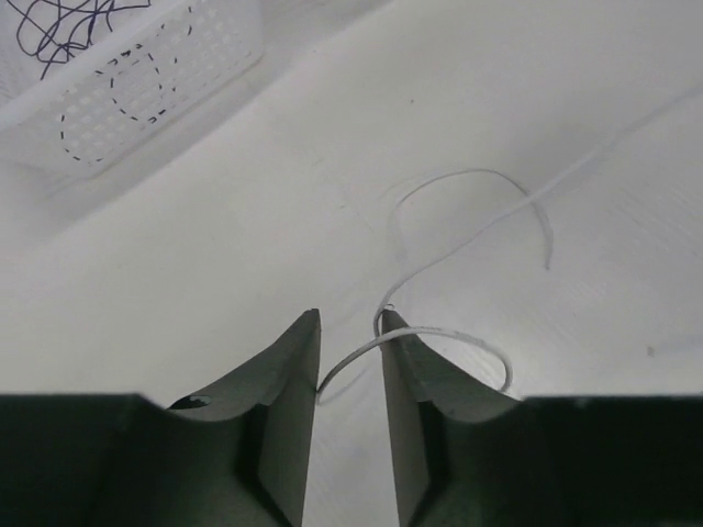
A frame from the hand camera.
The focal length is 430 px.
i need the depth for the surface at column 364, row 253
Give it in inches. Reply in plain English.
The surface at column 364, row 253 sits about 11.4 in away.
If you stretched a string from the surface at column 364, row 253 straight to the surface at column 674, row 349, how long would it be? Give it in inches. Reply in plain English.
7.4 in or so.
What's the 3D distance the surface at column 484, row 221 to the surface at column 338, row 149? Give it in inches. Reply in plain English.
~4.7 in
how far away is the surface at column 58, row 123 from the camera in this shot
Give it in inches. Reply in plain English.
Roughly 10.9 in.
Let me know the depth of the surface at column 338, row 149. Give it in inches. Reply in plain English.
I'd say 12.6 in.
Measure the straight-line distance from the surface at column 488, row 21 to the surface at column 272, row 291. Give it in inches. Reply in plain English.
Best guess: 10.5 in.
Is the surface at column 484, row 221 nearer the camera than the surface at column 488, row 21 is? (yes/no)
Yes
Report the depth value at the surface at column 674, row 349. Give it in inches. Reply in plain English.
Roughly 9.3 in from the viewpoint.
